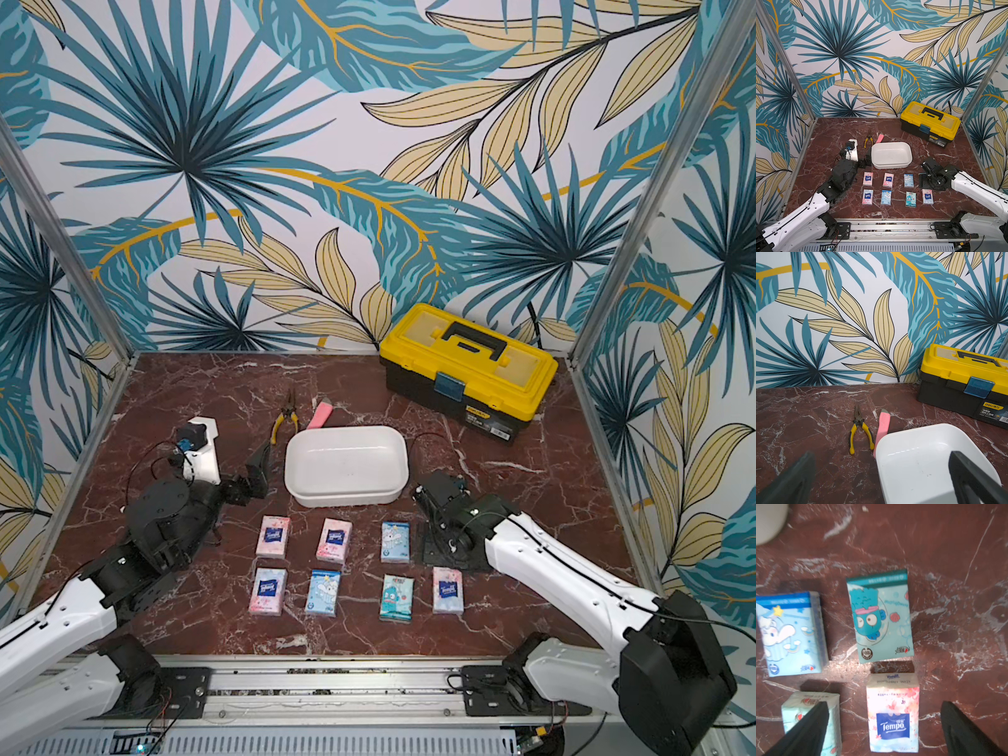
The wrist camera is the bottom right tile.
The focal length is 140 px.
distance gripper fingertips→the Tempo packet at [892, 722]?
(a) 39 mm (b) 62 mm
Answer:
(b)
